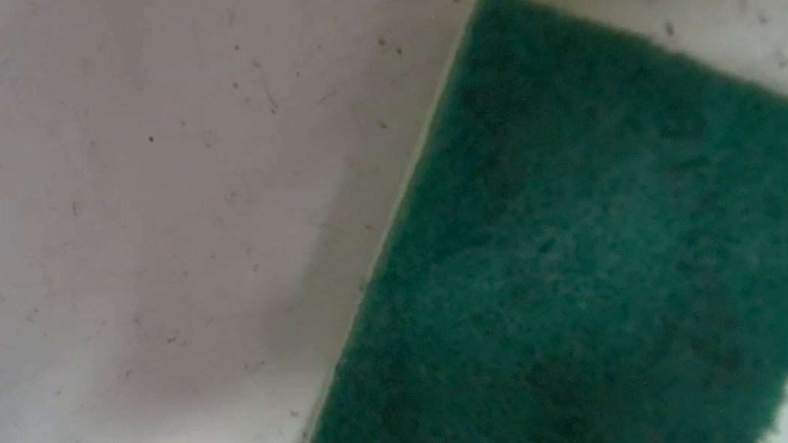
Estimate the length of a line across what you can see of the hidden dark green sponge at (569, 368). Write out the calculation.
Actual size ~ 6.8 cm
Endpoints: (368, 291), (759, 442)
Size in pixels = sqrt((759 - 368)**2 + (442 - 291)**2) = 419 px
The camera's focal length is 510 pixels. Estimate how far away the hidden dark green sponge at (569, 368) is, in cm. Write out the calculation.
Distance = focal length * actual size / size in pixels = 510 * 6.8 / 419 = 8.3 cm
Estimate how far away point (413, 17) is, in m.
0.102
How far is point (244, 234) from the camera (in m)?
0.117
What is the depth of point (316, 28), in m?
0.106
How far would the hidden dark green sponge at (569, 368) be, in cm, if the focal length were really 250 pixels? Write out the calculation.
Distance = focal length * actual size / size in pixels = 250 * 6.8 / 419 = 4.1 cm
